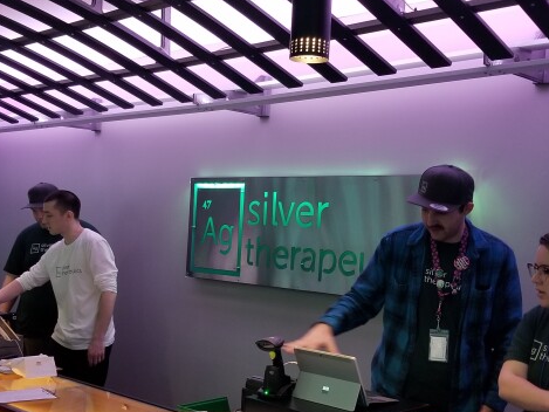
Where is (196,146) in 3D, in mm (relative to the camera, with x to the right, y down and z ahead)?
(-644, -479, 6285)

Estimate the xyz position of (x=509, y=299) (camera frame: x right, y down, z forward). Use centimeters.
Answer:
(97, 39, 315)

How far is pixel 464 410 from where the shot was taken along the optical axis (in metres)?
3.06

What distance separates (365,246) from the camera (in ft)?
16.0

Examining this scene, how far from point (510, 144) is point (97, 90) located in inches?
134

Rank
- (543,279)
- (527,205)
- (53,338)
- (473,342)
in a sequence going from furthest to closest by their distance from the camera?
(53,338) > (527,205) > (473,342) > (543,279)

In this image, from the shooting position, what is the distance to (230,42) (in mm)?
4745

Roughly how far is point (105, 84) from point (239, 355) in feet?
8.54

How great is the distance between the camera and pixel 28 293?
560 cm

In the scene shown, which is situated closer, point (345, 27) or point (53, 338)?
point (345, 27)

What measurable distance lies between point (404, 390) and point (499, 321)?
1.59ft

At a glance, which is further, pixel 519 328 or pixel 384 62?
pixel 384 62

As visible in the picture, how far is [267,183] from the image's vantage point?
18.3 ft

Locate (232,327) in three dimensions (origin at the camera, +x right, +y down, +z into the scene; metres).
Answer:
(-0.33, 0.94, 5.86)

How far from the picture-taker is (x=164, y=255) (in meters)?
6.54

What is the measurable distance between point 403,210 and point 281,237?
41.2 inches

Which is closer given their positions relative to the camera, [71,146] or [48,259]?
[48,259]

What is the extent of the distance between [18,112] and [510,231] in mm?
4955

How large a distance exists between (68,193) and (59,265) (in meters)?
0.50

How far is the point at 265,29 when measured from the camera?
4.44 meters

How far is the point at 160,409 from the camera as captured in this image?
3514 millimetres

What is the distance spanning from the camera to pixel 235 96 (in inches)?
221

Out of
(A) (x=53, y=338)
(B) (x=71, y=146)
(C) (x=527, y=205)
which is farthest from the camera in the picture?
(B) (x=71, y=146)
